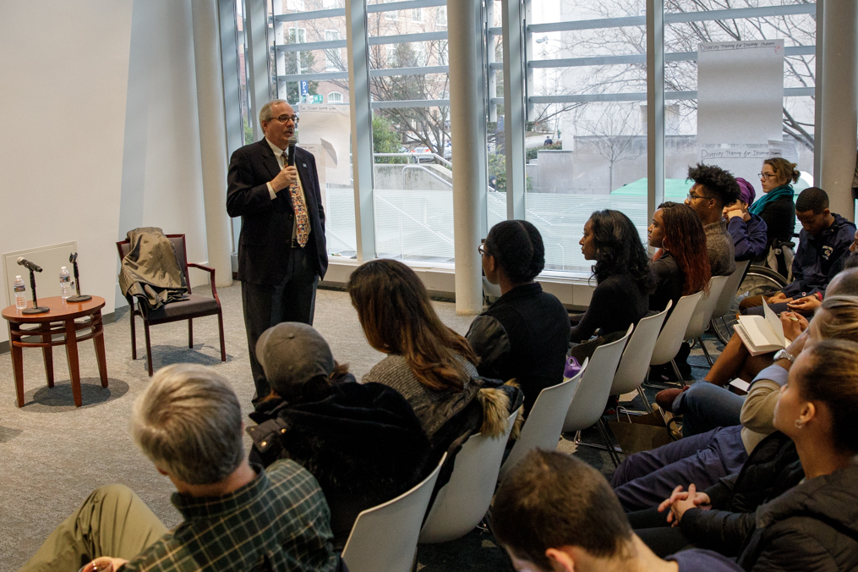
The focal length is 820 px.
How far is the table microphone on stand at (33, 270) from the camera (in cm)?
500.8
